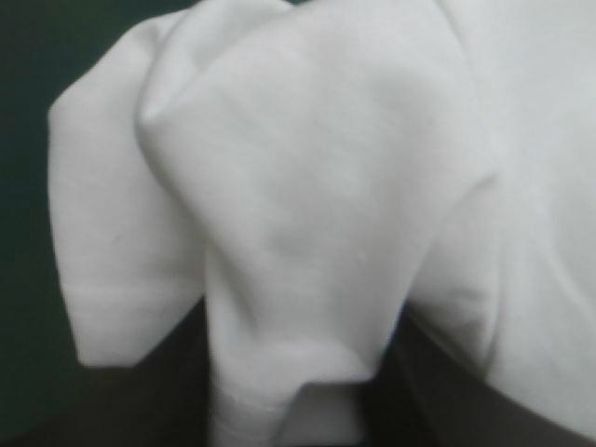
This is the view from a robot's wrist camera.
The T-shirt at pixel column 308, row 185 appears at a camera distance of 10.1 centimeters.
The z-distance from the camera to the spot at column 321, row 375 is 9.9 centimeters.
The estimated depth of the spot at column 506, row 173 from the camera is 10.9 centimeters.
A string stretched from the T-shirt at pixel column 308, row 185 to the spot at column 248, row 291 would measure 2.6 centimeters.
By my estimate, the spot at column 422, row 289 is 10.7 centimeters from the camera.
